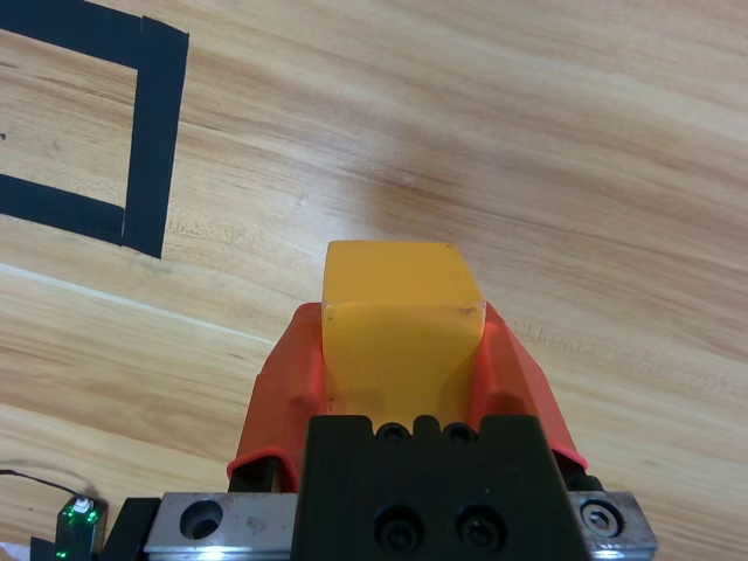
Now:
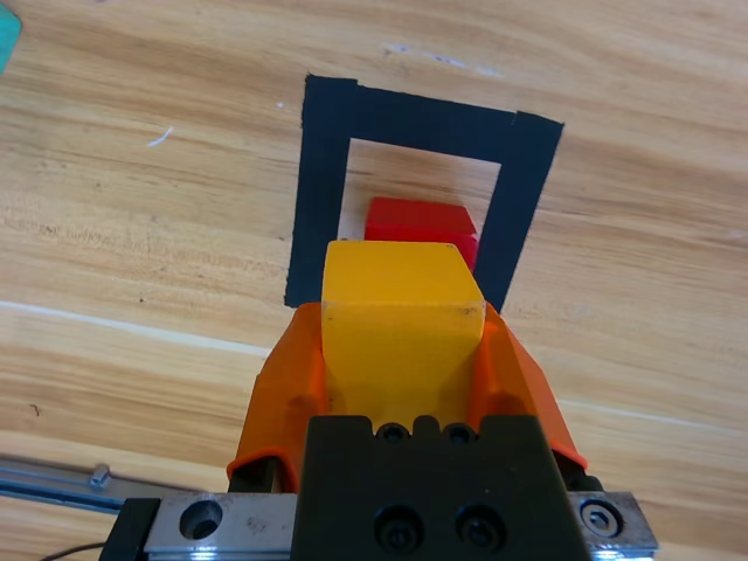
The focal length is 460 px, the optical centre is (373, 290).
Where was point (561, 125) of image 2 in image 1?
[187, 35]
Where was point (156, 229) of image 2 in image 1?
out of view
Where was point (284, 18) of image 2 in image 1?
out of view
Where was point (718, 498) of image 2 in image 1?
hidden
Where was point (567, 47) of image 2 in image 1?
out of view
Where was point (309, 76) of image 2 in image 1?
out of view
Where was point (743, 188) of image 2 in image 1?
[367, 118]
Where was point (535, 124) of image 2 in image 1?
[163, 32]
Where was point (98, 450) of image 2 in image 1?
out of view
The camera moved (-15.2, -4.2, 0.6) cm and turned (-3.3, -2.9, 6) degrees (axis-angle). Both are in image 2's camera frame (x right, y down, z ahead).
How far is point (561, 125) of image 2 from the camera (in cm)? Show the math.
Match in image 1: (187, 35)
Lens distortion: small
With the camera's turn undone = (187, 35) rotated by (3.3, 2.9, -6) degrees = (181, 25)
Parallax in x = 181 - 561 = -380 px
Pixels from centre = 181 - 373 = -192 px
Depth = (focal length * move right - pixels from centre * move ahead) / parallax = (460 * (-15.2) - (-192) * 0.6) / (-380) = (-6992 - (-115.2)) / (-380) = -6876.8 / (-380) = 18.1 cm
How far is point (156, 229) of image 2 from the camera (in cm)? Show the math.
Match in image 1: out of view, so can't triangulate
Estimated depth: about 20.8 cm
